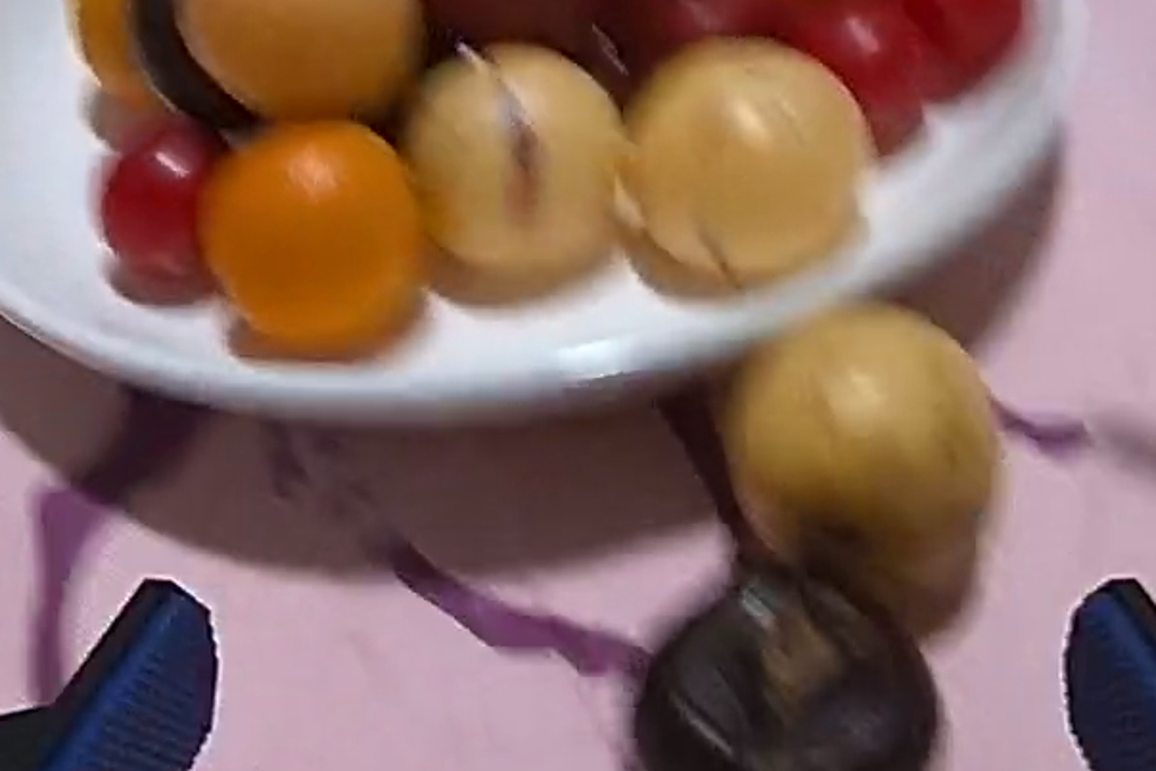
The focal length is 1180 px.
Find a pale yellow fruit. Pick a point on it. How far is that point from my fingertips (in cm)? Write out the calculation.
Where the fingertips would meet: pixel (634, 591), depth: about 13.1 cm
Pale yellow fruit: pixel (744, 175), depth: about 19.1 cm
Ahead = object depth - fingertip depth = 19.1 - 13.1 = 6.0 cm
Right of the fingertips: about 1.8 cm
Down from the fingertips: about -5.2 cm
Straight-line distance = sqrt(ahead^2 + right^2 + down^2) = sqrt(6.0^2 + 1.8^2 + (-5.2)^2) = 8.1 cm
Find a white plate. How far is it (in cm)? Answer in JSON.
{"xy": [8, 158], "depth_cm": 22.7}
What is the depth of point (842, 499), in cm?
15.1
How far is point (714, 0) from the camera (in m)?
0.220
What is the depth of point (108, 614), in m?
0.172
